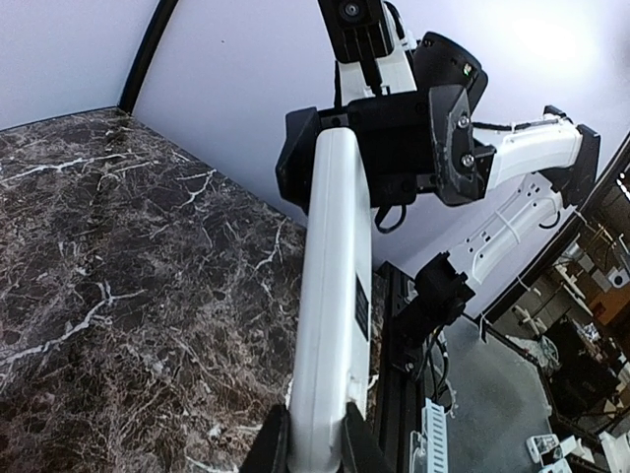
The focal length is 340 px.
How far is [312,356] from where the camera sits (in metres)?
0.091

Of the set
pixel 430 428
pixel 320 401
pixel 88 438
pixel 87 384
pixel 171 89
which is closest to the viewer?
pixel 320 401

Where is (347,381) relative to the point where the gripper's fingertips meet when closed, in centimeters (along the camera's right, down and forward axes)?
(0.9, -1.4, -0.5)

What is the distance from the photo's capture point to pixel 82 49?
0.478 metres

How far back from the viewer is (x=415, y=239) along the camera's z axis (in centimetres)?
70.9

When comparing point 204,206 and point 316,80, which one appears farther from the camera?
point 316,80

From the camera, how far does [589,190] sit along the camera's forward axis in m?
0.345

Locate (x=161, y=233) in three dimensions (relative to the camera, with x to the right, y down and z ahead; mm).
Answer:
(-197, -7, 431)

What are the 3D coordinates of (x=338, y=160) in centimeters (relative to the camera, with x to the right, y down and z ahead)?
(1.2, -3.0, 12.6)

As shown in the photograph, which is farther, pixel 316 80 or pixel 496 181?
pixel 316 80

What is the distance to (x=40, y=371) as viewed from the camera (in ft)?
0.686

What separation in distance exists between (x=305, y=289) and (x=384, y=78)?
0.511 ft

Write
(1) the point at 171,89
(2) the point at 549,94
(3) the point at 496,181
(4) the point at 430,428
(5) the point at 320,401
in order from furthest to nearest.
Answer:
1. (1) the point at 171,89
2. (2) the point at 549,94
3. (4) the point at 430,428
4. (3) the point at 496,181
5. (5) the point at 320,401

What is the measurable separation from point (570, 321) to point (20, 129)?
13.494 ft

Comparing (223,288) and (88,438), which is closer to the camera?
(88,438)

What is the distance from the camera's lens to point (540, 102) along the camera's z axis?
1.713 feet

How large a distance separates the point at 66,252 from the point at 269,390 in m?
0.273

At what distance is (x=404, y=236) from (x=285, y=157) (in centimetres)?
60.5

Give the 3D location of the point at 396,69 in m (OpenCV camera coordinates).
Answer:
(0.056, -0.106, 0.190)

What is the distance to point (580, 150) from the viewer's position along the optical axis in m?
0.326

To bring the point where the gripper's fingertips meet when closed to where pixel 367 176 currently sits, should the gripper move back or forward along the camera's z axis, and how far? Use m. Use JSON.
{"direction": "forward", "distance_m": 0.113}

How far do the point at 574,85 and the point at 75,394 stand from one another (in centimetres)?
89.9

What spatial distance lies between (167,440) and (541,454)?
1.989 feet

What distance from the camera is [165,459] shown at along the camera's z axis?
0.219 m

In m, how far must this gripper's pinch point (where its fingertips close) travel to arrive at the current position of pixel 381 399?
0.358

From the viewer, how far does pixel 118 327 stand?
0.956ft

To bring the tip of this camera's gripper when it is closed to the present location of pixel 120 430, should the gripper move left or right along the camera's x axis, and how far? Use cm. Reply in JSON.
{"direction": "left", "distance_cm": 15.5}
